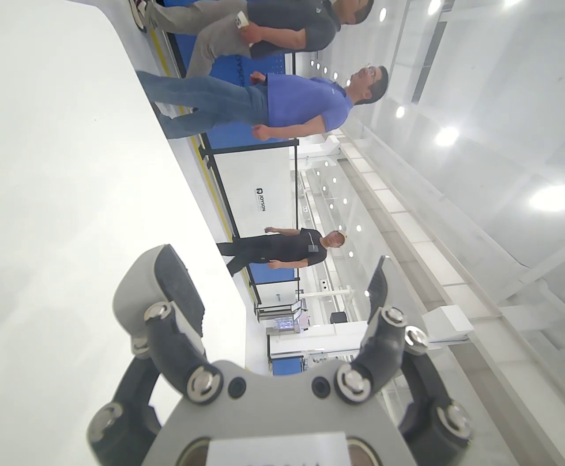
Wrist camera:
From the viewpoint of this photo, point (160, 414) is 30.3 centimetres away.
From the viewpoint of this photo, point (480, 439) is 246.8 centimetres away.
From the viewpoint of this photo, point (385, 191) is 444.2 centimetres away.
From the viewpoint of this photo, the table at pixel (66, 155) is 19.0 centimetres away.
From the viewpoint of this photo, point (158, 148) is 34.2 centimetres away.
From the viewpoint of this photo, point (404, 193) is 417.3 centimetres away.
